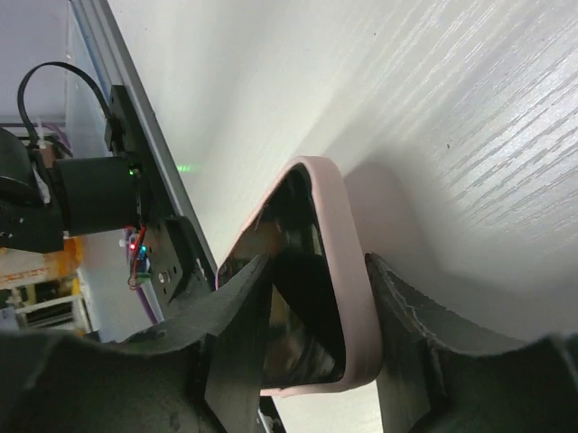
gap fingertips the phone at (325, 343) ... 3.8 cm
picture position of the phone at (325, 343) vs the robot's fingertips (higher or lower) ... lower
